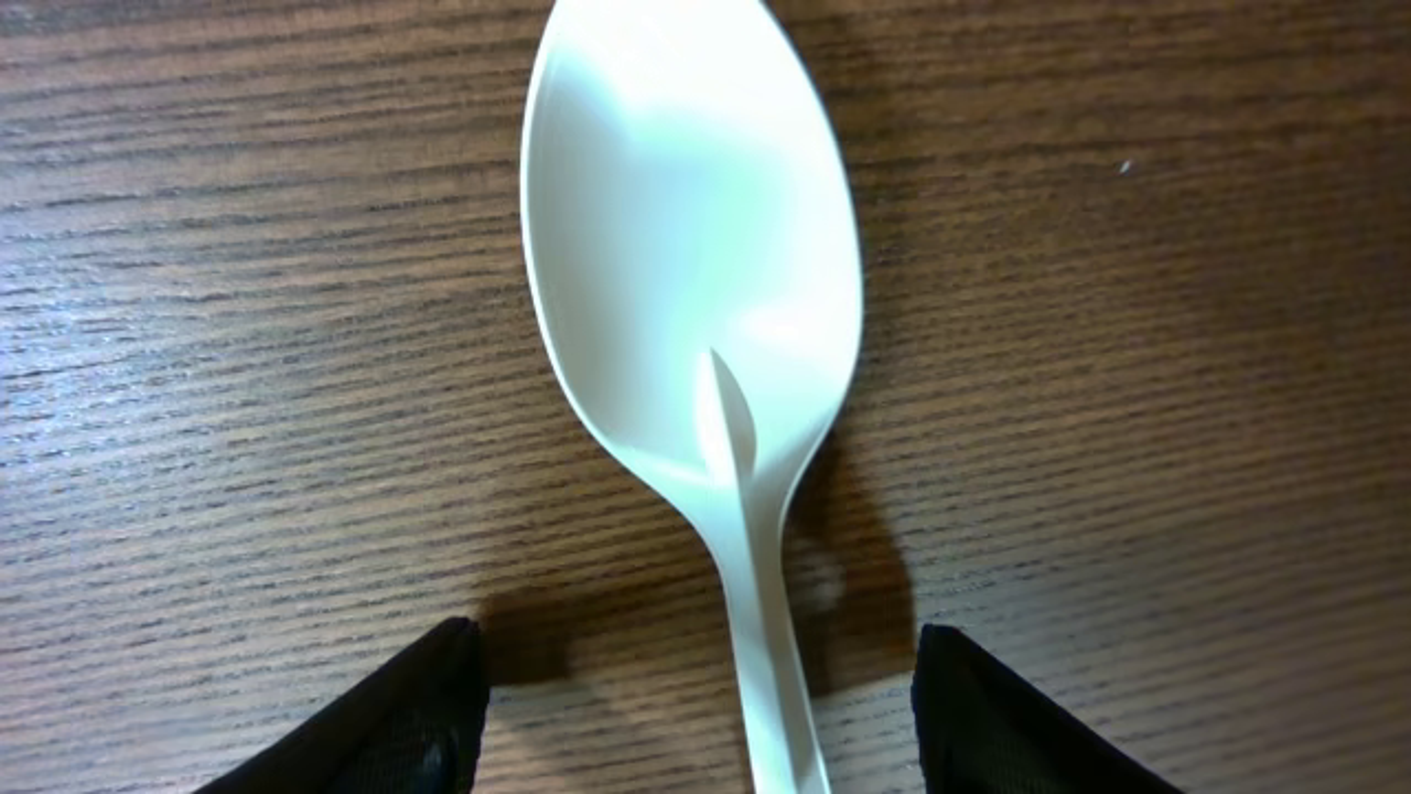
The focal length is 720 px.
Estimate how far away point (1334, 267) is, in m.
0.10
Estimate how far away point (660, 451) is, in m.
0.09
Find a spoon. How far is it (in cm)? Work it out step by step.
Pixel: (693, 263)
Opposite edges: (567, 397), (843, 397)
Apparent size = 843 − 567 = 276 px
Real size ≈ 3.4 cm
Distance = focal length × real size ÷ apparent size = 720 × 3.4 ÷ 276 = 8.9 cm
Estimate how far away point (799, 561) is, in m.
0.10
